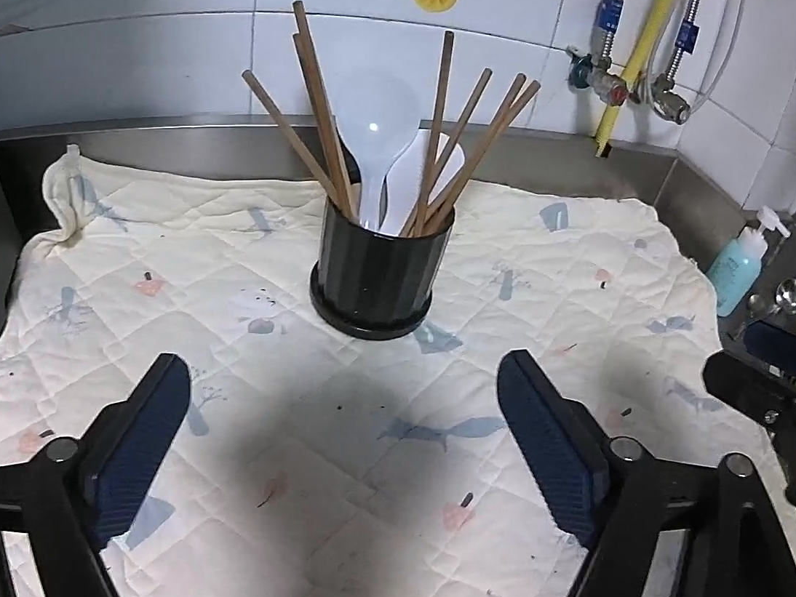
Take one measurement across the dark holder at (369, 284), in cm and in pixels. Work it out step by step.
True span ≈ 9.5 cm
Opposite edges: (319, 255), (433, 281)
Span in the image = √((433 − 319)² + (281 − 255)²) = 117 px
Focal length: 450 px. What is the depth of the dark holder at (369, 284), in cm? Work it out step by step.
Distance = focal length × true span / span in the image = 450 × 9.5 / 117 = 36.5 cm
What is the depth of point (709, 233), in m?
0.510
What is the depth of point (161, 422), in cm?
9.3
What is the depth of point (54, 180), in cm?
37.4
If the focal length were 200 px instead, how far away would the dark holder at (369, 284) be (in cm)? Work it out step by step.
Distance = focal length × true span / span in the image = 200 × 9.5 / 117 = 16.2 cm
